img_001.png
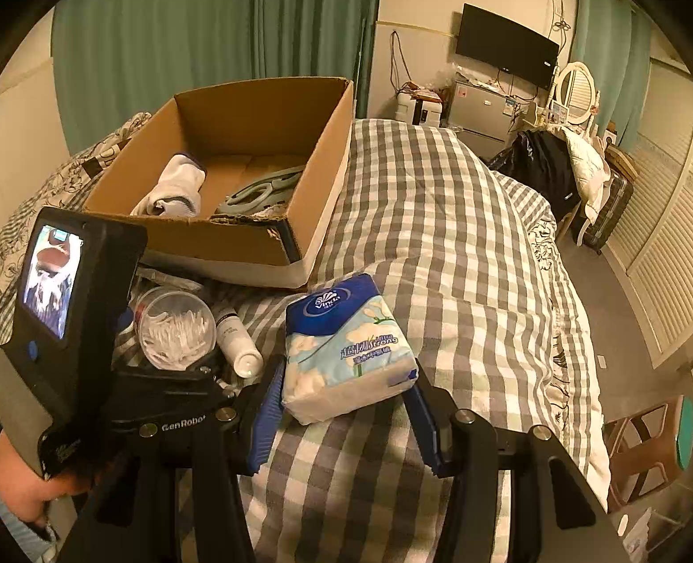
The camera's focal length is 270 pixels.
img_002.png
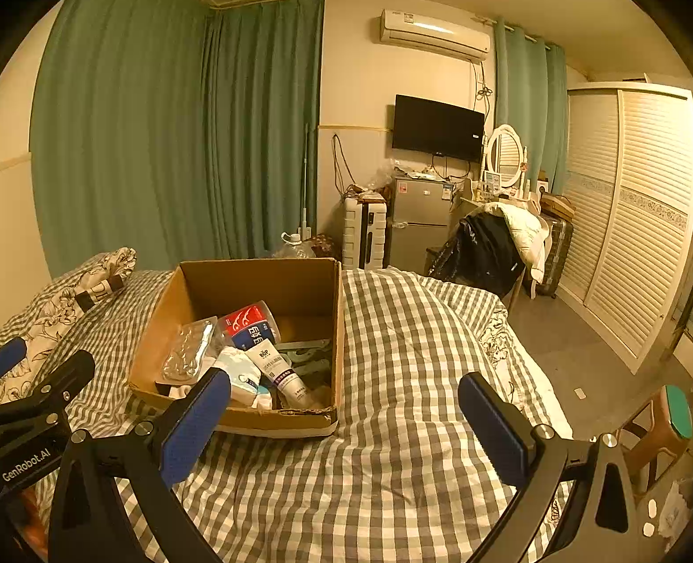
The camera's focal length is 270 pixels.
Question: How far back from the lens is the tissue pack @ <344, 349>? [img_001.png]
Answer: Estimated at 10 cm.

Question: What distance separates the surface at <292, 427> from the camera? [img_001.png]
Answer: The camera is 11 cm from the surface at <292, 427>.

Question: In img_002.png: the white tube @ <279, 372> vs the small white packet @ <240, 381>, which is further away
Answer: That's the white tube.

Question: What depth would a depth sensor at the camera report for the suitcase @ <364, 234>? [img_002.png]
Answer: Around 174 cm.

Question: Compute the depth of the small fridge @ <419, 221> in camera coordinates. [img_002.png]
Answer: It's about 176 cm away.

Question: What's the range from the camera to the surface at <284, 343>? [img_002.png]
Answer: Around 33 cm.

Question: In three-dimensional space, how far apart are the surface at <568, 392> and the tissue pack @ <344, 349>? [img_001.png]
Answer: That's roughly 27 cm.

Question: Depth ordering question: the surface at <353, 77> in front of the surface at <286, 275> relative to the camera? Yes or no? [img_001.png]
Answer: No.

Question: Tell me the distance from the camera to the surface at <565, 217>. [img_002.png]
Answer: Close to 168 cm.

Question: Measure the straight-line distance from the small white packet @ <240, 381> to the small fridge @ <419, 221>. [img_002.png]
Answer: It's about 171 cm.

